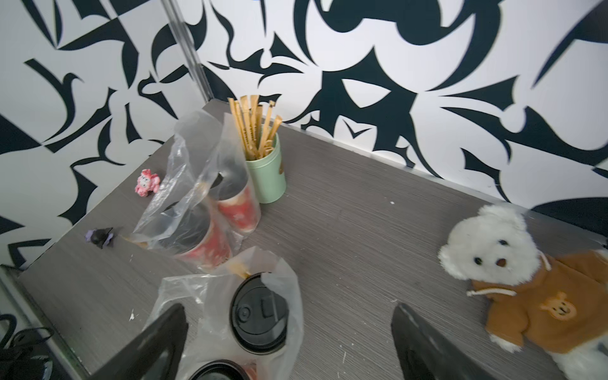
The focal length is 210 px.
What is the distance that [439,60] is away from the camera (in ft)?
1.325

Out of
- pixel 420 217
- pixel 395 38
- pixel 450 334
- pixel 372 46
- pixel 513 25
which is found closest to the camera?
pixel 513 25

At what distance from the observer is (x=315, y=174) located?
593 mm

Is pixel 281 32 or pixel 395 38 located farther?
pixel 281 32

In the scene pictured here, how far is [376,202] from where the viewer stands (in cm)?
53.0

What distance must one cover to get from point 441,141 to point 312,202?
0.334 meters

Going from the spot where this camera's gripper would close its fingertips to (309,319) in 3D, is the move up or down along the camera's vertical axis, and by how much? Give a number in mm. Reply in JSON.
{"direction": "down", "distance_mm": 181}

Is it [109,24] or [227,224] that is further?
[109,24]

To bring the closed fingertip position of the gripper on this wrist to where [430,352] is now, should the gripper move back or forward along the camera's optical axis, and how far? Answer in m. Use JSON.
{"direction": "back", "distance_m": 0.025}

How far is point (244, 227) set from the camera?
47.4cm

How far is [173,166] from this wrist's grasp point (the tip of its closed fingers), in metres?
0.293

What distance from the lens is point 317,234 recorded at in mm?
500

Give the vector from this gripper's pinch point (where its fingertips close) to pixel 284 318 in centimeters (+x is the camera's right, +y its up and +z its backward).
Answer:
(-1.0, -8.5, -14.9)

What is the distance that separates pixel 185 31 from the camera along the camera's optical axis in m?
0.679

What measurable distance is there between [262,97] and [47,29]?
0.499m

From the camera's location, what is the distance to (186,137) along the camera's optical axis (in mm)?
327

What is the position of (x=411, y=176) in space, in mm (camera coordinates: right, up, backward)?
(315, 37, -561)

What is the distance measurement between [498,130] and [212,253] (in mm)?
604

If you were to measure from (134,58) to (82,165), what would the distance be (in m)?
0.316

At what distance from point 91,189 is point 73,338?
381 millimetres

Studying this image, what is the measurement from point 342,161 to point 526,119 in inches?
14.36

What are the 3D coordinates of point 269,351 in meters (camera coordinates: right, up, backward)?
(-0.026, -0.167, -0.238)

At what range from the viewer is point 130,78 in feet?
2.022

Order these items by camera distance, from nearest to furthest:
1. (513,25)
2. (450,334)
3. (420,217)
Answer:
(513,25) → (450,334) → (420,217)

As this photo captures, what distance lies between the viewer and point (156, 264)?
496 millimetres

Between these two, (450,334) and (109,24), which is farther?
(109,24)

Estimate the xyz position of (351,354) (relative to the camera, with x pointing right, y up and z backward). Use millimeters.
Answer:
(104, -270, -378)
